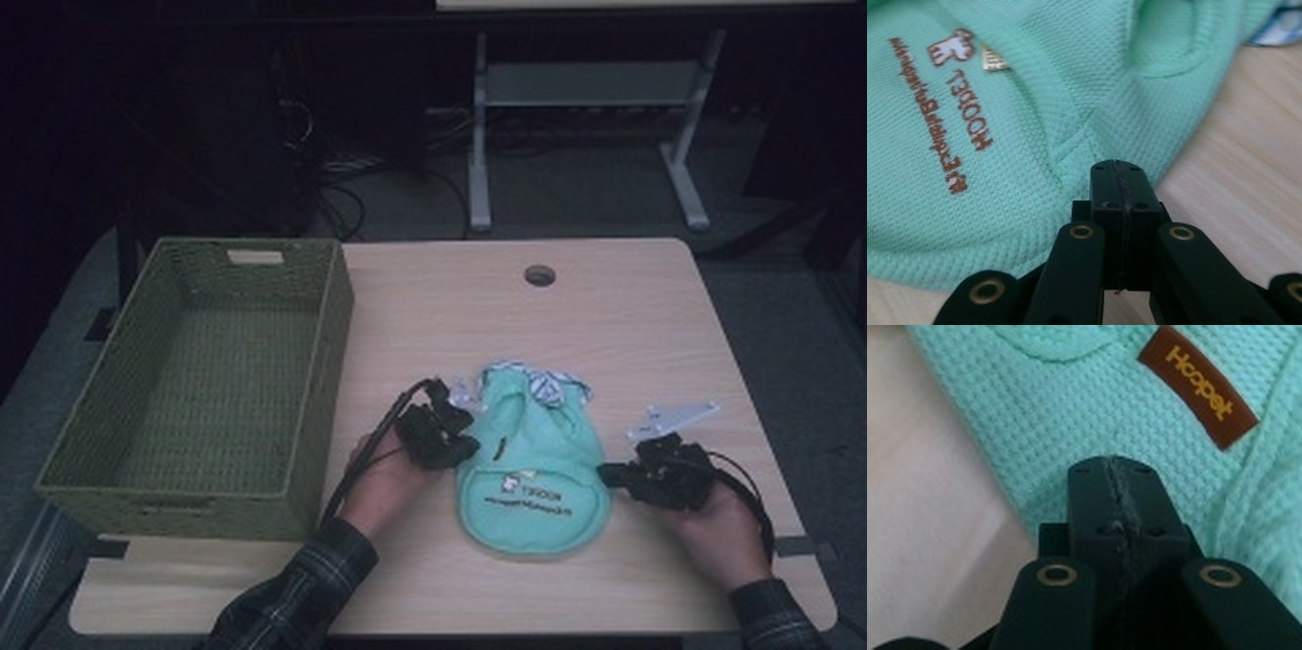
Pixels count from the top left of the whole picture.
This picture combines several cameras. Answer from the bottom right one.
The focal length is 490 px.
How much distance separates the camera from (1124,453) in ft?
0.325

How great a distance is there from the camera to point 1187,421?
10.2cm

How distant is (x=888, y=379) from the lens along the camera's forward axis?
12.2 centimetres

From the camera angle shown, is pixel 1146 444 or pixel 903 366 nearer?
pixel 1146 444

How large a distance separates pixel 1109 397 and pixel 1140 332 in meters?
0.018

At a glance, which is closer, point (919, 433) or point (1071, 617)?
point (1071, 617)

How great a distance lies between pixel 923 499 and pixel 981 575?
23 millimetres

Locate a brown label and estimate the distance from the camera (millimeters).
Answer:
(1198, 385), 105 millimeters

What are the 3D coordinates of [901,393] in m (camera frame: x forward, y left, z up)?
(0.121, 0.047, 0.024)

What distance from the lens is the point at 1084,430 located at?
0.099m

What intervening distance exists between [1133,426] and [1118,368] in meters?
0.014

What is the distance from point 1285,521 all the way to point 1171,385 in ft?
0.116

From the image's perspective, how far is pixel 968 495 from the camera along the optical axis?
0.378 ft

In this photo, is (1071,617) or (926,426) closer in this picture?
(1071,617)

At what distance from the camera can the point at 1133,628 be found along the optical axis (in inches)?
3.11

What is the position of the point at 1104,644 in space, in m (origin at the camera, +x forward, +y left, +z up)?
(0.079, -0.003, -0.025)

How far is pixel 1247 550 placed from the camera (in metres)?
0.094

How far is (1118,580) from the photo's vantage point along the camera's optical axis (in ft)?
0.254
